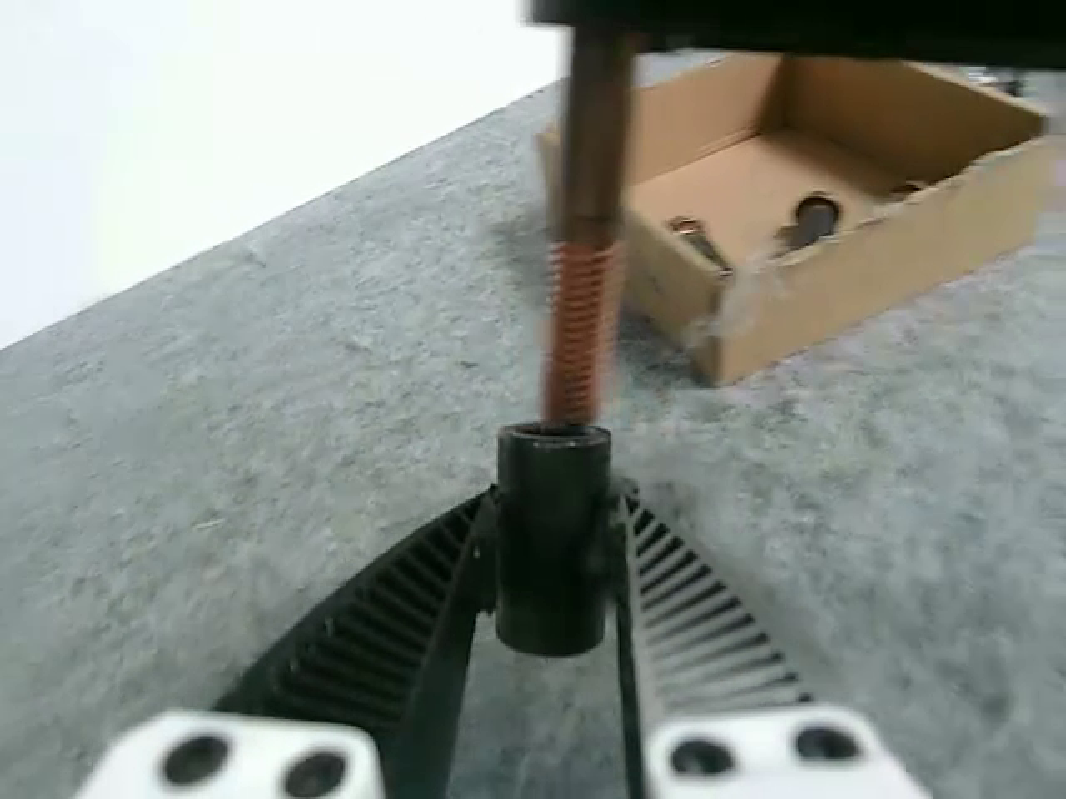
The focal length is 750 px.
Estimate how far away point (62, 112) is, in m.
0.374
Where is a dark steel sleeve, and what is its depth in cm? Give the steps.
Location: (553, 478)
Edge pixels: (498, 539), (602, 541)
Size in pixels = √((602 - 498)² + (541 - 539)²) = 104 px
Actual size ≈ 1.8 cm
Distance = focal length · actual size / size in pixels = 750 · 1.8 / 104 = 13.0 cm
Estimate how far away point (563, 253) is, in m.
0.123
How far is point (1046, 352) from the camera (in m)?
0.257
